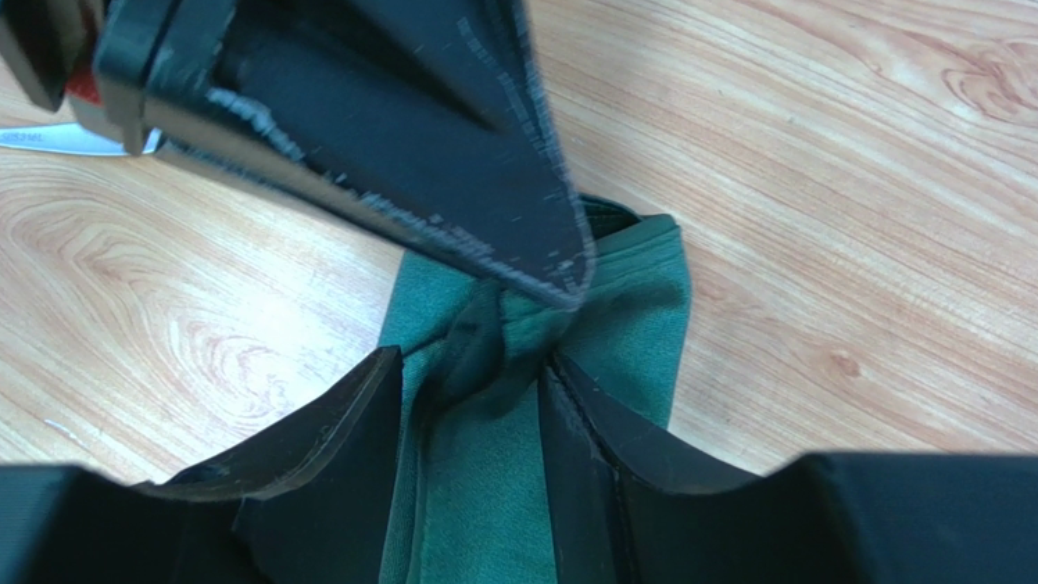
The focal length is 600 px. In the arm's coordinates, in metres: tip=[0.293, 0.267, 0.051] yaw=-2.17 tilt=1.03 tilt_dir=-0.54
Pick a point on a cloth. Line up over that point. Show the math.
Cloth: at (469, 577)
Where the gripper would land: (472, 368)
Gap right in the picture ≈ -0.003 m
Gap up in the picture ≈ -0.060 m
Picture right, in the arm's axes = (cos(yaw), sin(yaw)) = (cos(-2.17), sin(-2.17)) = (-0.564, -0.826)
Picture up, in the arm's axes = (-sin(yaw), cos(yaw)) = (0.826, -0.564)
Move = gap right × picture right + gap up × picture up = -0.003 × (-0.564, -0.826) + (-0.060) × (0.826, -0.564) = (-0.048, 0.036) m
New position = tip + move = (0.293, 0.267) + (-0.048, 0.036) = (0.245, 0.303) m
Distance to move = √((-0.048)² + 0.036²) = 0.060 m
Lined up before the move (within 0.02 m)? 0.060 ≥ 0.02, so no
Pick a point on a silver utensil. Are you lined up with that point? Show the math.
Silver utensil: at (63, 139)
Where the gripper would land: (472, 368)
Gap right in the picture ≈ -0.148 m
Gap up in the picture ≈ 0.082 m
Picture right, in the arm's axes = (cos(yaw), sin(yaw)) = (cos(-2.17), sin(-2.17)) = (-0.564, -0.826)
Picture up, in the arm's axes = (-sin(yaw), cos(yaw)) = (0.826, -0.564)
Move = gap right × picture right + gap up × picture up = -0.148 × (-0.564, -0.826) + 0.082 × (0.826, -0.564) = (0.151, 0.076) m
New position = tip + move = (0.293, 0.267) + (0.151, 0.076) = (0.444, 0.343) m
Distance to move = √(0.151² + 0.076²) = 0.169 m
Lined up (within 0.02 m)? 0.169 ≥ 0.02, so no
